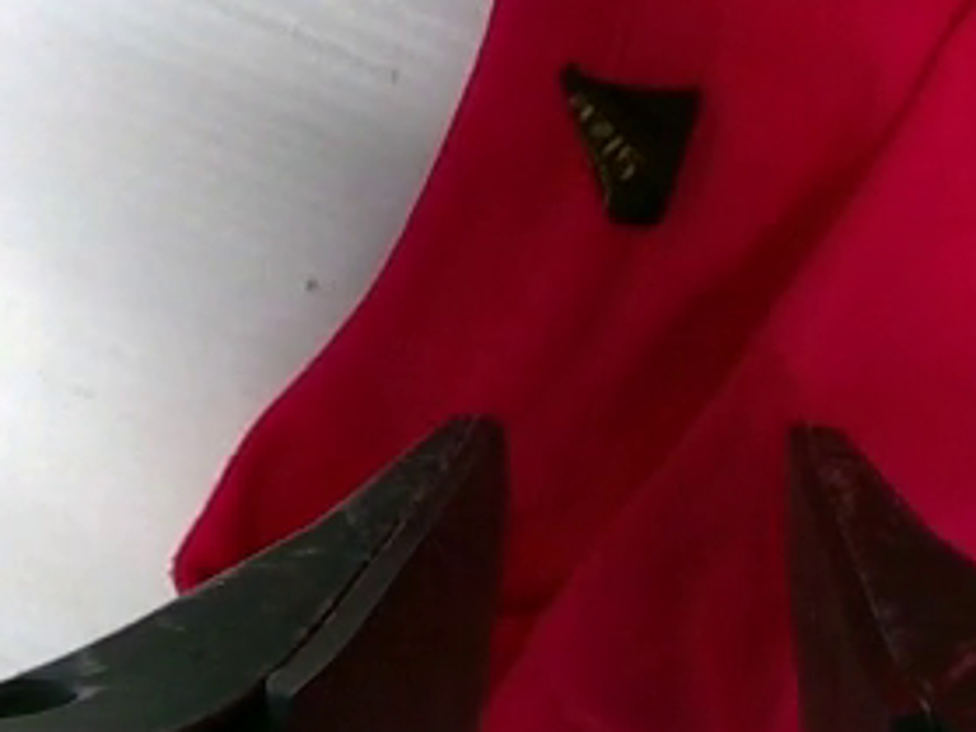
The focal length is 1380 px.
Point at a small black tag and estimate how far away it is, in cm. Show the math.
Pixel: (631, 134)
Opposite edges: (605, 216), (631, 85)
Size in the image = √((631 − 605)² + (216 − 85)²) = 134 px
True size ≈ 1.5 cm
Distance from the camera = focal length × true size ÷ size in the image = 1380 × 1.5 ÷ 134 = 15.4 cm
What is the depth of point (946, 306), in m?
0.163
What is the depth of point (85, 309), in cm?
16.9
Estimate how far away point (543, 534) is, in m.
0.174
